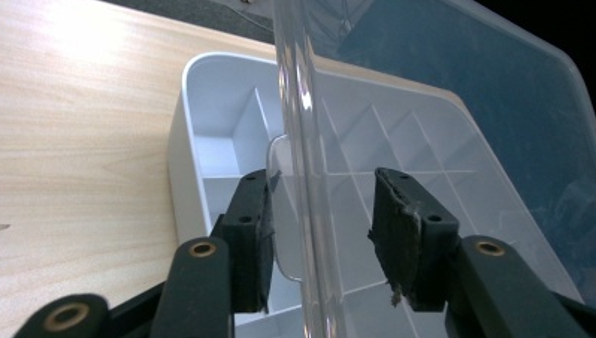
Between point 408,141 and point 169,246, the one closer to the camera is point 408,141.
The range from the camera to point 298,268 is 3.8 inches.
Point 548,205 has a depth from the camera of 8.9 inches.
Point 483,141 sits 8.1 inches from the camera.
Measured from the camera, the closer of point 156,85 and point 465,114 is point 465,114.
